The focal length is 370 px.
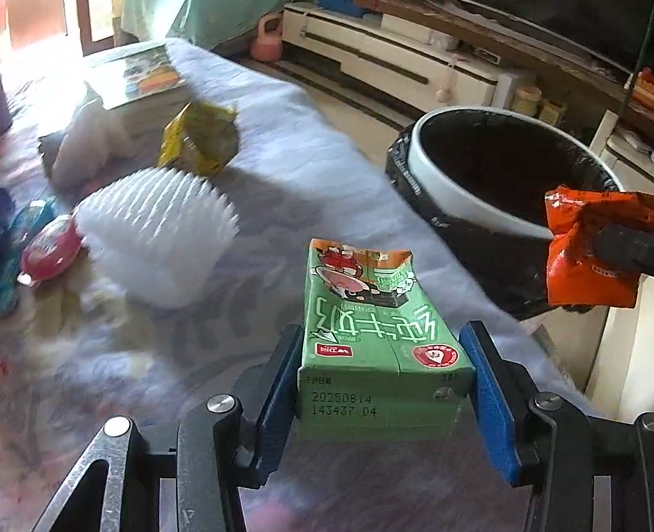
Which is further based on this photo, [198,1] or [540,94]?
[198,1]

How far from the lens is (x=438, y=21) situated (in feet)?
3.423

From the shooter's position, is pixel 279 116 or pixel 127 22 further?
pixel 127 22

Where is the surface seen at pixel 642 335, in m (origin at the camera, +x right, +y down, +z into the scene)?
(0.646, 0.163, 0.571)

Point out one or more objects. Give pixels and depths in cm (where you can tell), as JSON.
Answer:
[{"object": "green milk carton", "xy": [374, 331], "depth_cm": 11.1}, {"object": "TV stand", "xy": [416, 53], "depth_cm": 115.1}, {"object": "yellow wrapper", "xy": [202, 141], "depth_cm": 23.6}, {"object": "pink packet", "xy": [51, 252]}, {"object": "floral tablecloth", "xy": [18, 367]}]

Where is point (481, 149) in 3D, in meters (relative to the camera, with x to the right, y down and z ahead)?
(0.164, -0.125, 0.366)

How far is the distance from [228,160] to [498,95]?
1101 millimetres

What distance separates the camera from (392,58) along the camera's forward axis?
4.067 feet

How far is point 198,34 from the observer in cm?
139.0

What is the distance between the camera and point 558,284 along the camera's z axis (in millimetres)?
157

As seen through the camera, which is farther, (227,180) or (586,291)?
(227,180)

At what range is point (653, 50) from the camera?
674mm

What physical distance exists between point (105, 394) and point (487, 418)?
0.545ft

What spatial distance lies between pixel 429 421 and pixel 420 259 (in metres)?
0.148

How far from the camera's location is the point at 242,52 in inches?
66.26

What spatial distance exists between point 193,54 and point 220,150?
1.125 ft

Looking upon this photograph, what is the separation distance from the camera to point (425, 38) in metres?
1.141

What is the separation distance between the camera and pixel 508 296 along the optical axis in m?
0.258
